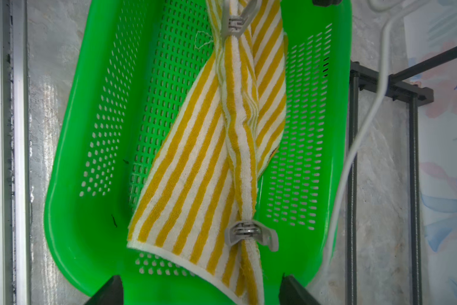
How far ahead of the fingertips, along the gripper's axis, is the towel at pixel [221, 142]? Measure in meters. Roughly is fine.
Around 0.14 m forward.
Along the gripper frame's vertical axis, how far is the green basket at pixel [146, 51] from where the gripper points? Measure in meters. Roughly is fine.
Move 0.10 m up.
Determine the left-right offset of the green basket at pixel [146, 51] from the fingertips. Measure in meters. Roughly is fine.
0.08 m left, approximately.
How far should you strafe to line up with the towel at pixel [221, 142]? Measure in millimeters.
About 14 mm right.
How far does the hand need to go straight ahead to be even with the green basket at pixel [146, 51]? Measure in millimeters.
About 215 mm, forward only.
